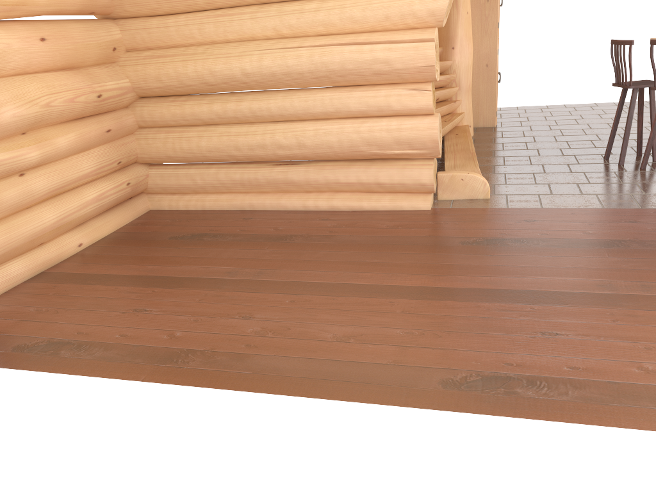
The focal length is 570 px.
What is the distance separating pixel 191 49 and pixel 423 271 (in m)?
3.24

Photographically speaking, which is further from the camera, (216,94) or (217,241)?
(216,94)

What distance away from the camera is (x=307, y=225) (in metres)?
5.32

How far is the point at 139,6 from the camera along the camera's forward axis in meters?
5.59

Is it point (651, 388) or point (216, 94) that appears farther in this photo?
point (216, 94)

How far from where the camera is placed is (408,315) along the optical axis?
3.55 m

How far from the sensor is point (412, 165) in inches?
213

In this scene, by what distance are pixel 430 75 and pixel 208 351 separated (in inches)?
124

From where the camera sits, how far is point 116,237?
544 centimetres

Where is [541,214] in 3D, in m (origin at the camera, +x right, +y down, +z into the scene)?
(1.90, -0.28, 5.06)

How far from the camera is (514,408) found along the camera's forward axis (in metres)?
2.64

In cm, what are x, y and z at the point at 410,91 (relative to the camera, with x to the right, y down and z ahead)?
(74, -139, 513)

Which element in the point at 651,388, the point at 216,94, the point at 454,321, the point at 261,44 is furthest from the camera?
the point at 216,94

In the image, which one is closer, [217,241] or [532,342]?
[532,342]

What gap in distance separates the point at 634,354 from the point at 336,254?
2.29m

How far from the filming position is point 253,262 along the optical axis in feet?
15.0

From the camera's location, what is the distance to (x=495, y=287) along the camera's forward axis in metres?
3.81

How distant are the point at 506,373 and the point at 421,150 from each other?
9.28 ft

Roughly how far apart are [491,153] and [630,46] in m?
1.99

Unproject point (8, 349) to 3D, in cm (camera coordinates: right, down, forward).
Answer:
(-201, 65, 357)

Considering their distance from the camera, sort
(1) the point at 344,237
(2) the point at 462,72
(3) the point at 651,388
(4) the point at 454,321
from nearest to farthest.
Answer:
(3) the point at 651,388 → (4) the point at 454,321 → (1) the point at 344,237 → (2) the point at 462,72

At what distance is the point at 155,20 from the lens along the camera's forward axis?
18.4ft

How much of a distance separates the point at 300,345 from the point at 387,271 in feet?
3.68
